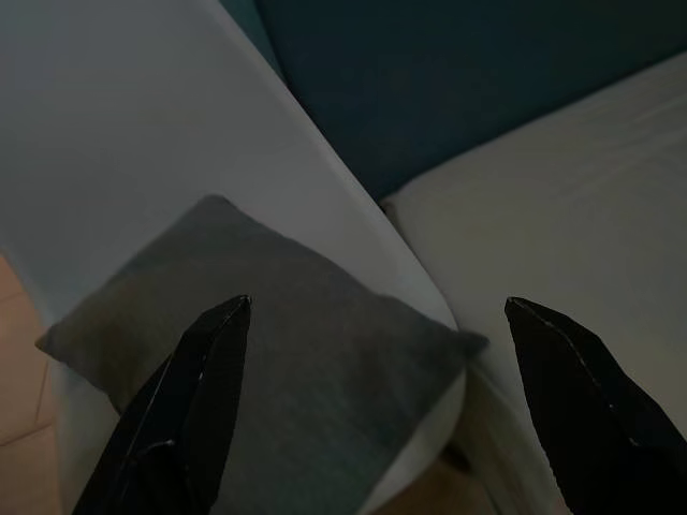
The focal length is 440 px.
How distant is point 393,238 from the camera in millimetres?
498

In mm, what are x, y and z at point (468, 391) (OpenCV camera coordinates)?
(107, 120, 377)

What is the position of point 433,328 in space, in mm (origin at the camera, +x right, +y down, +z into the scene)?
(70, 61, 348)

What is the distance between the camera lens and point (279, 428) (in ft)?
1.083

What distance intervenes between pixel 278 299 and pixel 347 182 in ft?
0.677

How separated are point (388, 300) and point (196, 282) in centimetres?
18.6

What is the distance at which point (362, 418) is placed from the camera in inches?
12.88

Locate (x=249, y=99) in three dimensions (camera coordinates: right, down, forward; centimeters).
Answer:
(-11.1, -17.7, 50.3)

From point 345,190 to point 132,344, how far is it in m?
0.286

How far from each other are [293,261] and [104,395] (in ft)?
0.877

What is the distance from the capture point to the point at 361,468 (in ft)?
1.053

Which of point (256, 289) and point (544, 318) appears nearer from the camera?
point (544, 318)

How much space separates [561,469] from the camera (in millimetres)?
85

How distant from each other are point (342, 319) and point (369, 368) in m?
0.046

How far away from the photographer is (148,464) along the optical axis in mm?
65

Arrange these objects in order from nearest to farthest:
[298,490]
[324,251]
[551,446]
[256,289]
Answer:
[551,446], [298,490], [256,289], [324,251]

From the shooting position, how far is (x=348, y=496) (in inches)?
12.50

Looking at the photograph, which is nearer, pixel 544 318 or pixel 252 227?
pixel 544 318

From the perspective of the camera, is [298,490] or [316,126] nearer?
[298,490]

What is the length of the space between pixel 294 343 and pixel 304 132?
28.1cm

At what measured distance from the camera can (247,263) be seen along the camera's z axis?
16.59 inches

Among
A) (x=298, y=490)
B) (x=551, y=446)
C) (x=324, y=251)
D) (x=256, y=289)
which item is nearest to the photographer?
(x=551, y=446)

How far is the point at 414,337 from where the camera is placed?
0.345m
